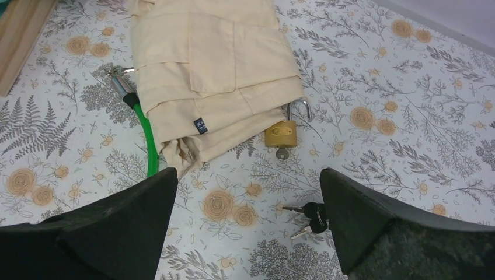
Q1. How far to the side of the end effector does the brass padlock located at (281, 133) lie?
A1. right by 4.8 cm

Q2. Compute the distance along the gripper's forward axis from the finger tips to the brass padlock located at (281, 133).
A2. around 17.2 cm

